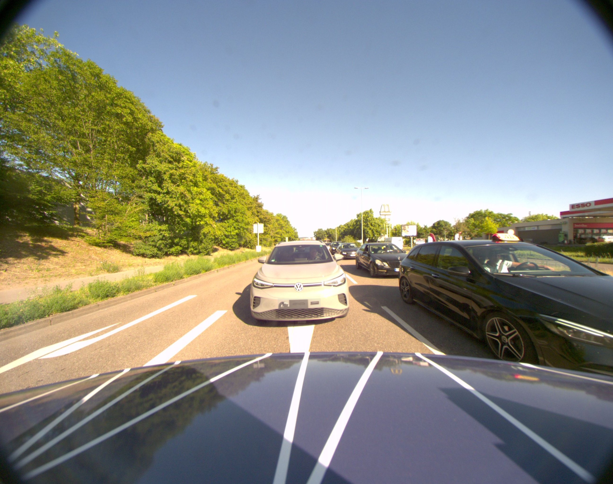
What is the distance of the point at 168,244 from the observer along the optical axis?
51.1 ft

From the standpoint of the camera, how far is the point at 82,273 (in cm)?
970

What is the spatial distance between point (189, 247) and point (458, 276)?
20.4 metres

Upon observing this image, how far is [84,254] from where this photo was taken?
1161cm

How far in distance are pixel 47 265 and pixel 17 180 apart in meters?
4.67

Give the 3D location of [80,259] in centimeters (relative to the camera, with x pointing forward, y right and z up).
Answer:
(1104, -1165, -77)

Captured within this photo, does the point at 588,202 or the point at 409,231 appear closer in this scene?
the point at 588,202

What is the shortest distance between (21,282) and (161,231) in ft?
23.9

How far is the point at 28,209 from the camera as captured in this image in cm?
994

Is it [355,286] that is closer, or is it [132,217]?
[355,286]

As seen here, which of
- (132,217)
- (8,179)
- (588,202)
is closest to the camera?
(8,179)

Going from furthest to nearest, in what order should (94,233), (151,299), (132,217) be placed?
(132,217), (94,233), (151,299)

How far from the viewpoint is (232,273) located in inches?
512

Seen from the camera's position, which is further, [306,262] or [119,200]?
[119,200]

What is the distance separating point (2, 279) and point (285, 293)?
1105 cm

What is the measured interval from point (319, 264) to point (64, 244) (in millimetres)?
15163

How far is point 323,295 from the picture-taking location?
3.65 meters

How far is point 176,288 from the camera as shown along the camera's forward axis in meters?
8.77

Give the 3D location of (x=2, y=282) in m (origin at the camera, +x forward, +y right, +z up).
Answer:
(7.34, -10.43, -1.29)

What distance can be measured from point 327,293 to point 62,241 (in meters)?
16.1

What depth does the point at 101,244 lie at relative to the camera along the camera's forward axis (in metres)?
13.0

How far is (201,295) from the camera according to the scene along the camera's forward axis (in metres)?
7.48

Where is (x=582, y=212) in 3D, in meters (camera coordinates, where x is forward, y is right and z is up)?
(32.44, 41.46, 4.81)
